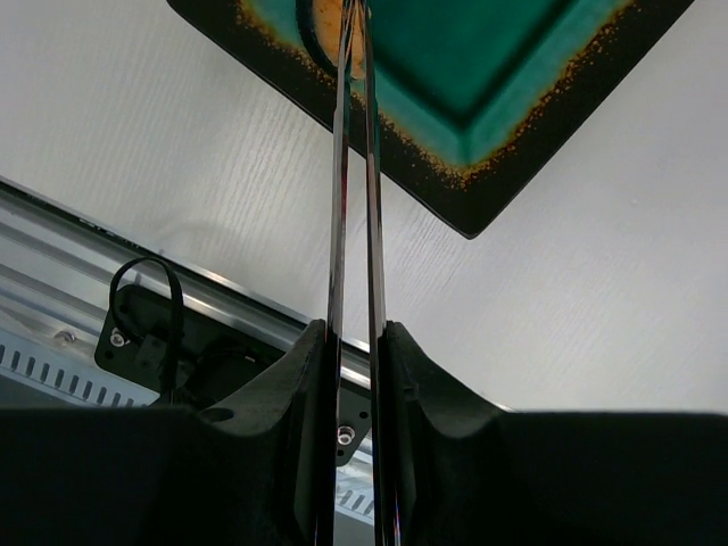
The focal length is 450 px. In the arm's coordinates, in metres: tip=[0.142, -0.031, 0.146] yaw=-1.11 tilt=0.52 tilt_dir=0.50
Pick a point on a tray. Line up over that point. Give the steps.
Tray: pixel (489, 82)
Going straight down, the gripper lands at: (368, 233)
Gap right in the picture ≈ 0.065 m
Gap up in the picture ≈ 0.088 m
Picture right, in the arm's axes = (cos(yaw), sin(yaw)) = (cos(-1.11), sin(-1.11)) = (0.445, -0.896)
Picture up, in the arm's axes = (-sin(yaw), cos(yaw)) = (0.896, 0.445)
Move = gap right · picture right + gap up · picture up = 0.065 · (0.445, -0.896) + 0.088 · (0.896, 0.445) = (0.108, -0.019) m
Goal = tip + move = (0.142, -0.031) + (0.108, -0.019) = (0.250, -0.050) m
Distance to move = √(0.108² + (-0.019)²) = 0.110 m
Already lined up (within 0.02 m)? 0.110 ≥ 0.02, so no
